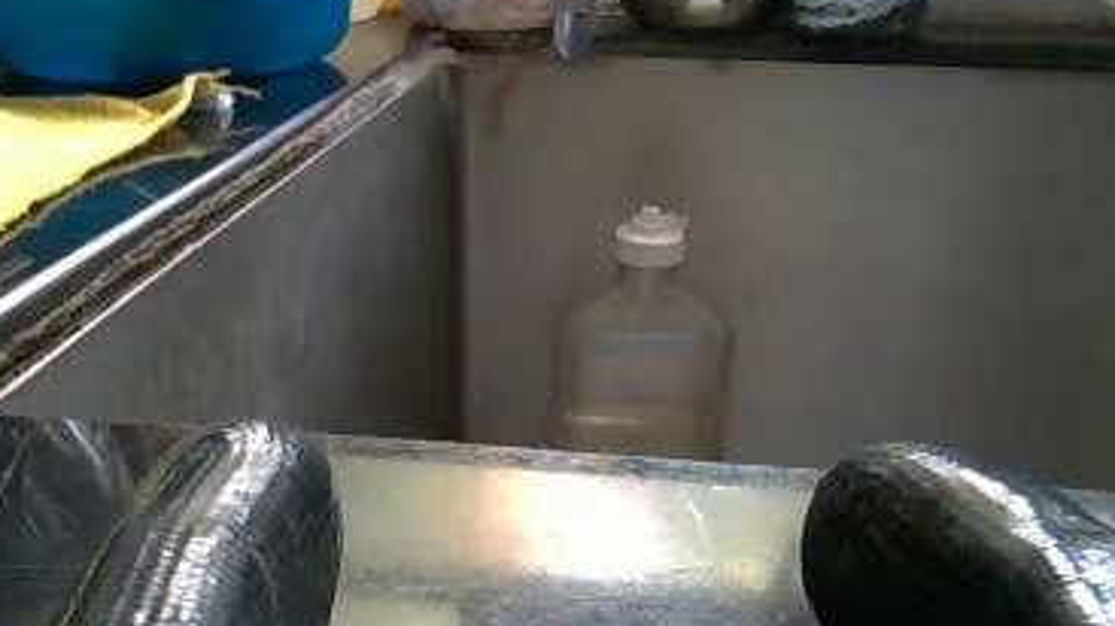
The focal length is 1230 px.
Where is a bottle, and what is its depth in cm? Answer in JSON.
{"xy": [642, 354], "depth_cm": 51.9}
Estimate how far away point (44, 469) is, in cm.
16.0
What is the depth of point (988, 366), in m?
0.574
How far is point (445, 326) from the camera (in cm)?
56.0
